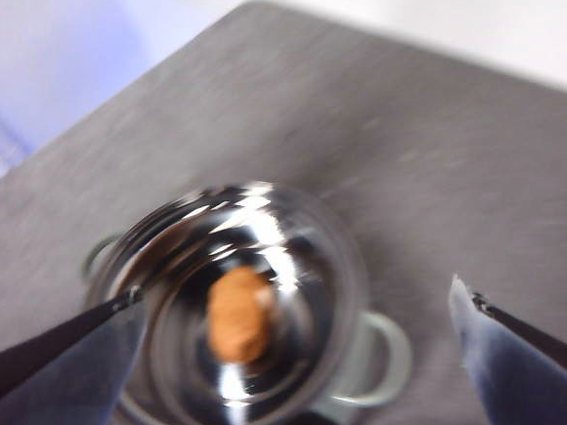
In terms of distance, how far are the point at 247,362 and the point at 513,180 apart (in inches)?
14.69

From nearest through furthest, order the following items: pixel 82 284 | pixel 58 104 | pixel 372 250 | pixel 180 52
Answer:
pixel 372 250, pixel 82 284, pixel 180 52, pixel 58 104

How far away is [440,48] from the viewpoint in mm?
687

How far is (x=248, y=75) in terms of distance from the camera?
29.18 inches

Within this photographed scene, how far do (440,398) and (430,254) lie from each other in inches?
6.01

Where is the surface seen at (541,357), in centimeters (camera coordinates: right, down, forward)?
(5.3, 3.0, 8.9)

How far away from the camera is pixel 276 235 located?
1.448 feet

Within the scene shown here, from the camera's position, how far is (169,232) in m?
0.418

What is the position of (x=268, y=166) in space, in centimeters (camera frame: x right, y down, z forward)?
(-2.1, -6.4, 61.4)

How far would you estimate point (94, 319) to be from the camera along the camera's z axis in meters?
0.105

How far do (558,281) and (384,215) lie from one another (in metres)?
0.194

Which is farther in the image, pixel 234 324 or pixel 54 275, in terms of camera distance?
pixel 54 275

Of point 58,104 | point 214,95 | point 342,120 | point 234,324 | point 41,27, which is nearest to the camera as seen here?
point 234,324

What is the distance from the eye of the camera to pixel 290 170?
600 millimetres

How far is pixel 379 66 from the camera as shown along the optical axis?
27.14 inches

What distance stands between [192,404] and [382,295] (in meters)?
0.219

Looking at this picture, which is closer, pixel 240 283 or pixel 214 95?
pixel 240 283

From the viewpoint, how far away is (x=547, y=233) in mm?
474

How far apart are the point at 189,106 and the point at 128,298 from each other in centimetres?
64.4

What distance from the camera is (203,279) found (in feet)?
1.522

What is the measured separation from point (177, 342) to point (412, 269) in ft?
0.853

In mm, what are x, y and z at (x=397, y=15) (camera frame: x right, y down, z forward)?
(184, -320, 711)

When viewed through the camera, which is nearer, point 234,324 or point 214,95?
point 234,324
